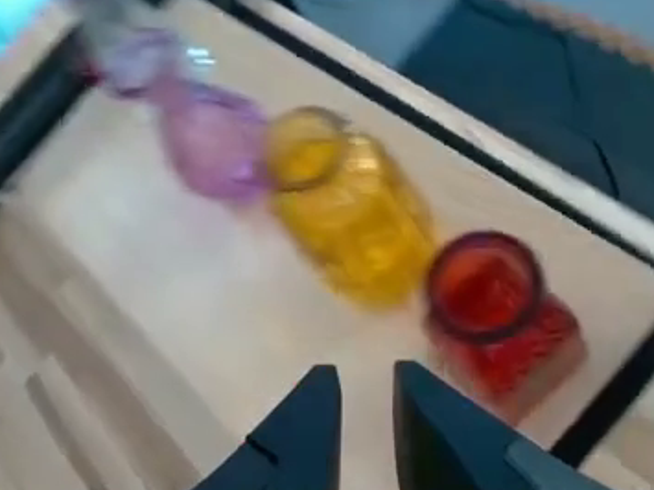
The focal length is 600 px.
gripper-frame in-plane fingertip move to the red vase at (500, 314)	right by 7 centimetres, down by 4 centimetres
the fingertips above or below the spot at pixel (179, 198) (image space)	below
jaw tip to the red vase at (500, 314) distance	16 centimetres
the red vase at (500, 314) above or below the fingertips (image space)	above
